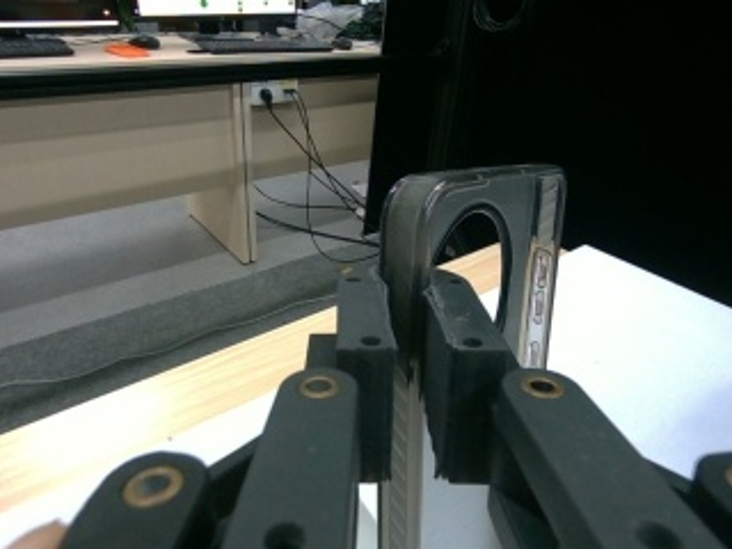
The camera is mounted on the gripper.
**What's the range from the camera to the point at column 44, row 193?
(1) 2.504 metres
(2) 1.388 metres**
2

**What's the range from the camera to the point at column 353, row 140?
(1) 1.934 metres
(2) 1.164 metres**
1

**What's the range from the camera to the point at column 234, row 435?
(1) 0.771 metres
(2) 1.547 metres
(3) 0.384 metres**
3

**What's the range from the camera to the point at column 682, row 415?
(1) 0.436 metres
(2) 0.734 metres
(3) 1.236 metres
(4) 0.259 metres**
1

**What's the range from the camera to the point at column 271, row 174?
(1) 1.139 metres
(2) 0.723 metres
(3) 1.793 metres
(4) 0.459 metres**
3

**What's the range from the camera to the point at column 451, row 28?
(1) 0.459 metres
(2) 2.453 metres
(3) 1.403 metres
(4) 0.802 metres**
3

